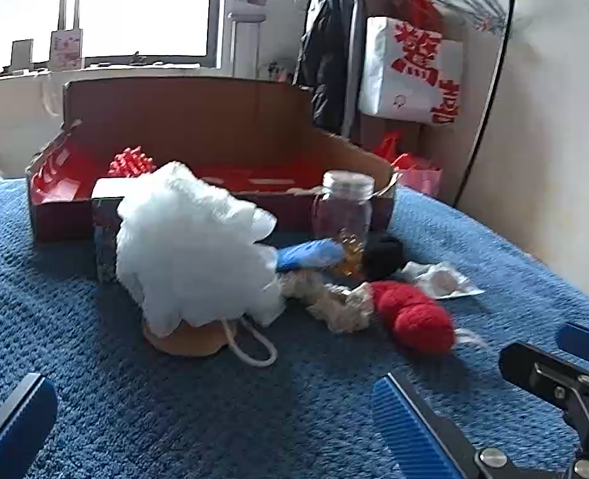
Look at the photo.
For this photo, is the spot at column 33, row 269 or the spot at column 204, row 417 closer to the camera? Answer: The spot at column 204, row 417
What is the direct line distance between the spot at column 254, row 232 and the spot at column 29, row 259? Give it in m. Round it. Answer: Around 0.19 meters
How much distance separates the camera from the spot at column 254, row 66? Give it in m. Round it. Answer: Around 1.86 meters
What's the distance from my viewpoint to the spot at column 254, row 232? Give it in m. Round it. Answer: Around 0.21 meters
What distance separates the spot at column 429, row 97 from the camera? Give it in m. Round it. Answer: Around 1.12 meters
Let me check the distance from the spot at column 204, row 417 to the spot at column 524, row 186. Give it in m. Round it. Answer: Around 1.15 meters
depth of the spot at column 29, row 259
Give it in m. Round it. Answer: Around 0.25 meters
